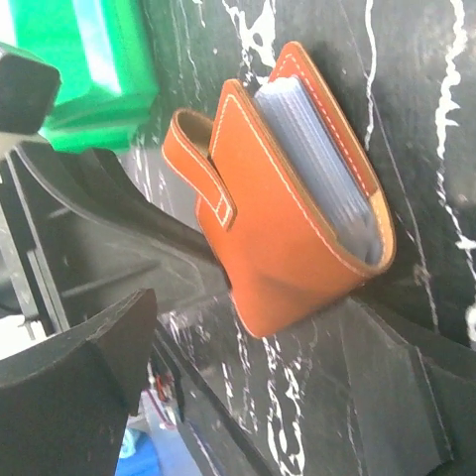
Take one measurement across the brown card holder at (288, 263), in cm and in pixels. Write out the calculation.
Real span ≈ 7.8 cm
Edges: (224, 84), (335, 299)
Span in pixels = √((335 − 224)² + (299 − 84)²) = 242 px
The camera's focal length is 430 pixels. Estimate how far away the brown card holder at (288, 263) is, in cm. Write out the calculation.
Depth = focal length × real span ÷ span in pixels = 430 × 7.8 ÷ 242 = 13.9 cm
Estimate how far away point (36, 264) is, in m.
0.203
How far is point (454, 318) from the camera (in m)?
0.114
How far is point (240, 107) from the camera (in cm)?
13.5
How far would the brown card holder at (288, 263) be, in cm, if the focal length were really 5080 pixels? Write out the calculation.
Depth = focal length × real span ÷ span in pixels = 5080 × 7.8 ÷ 242 = 163.7 cm
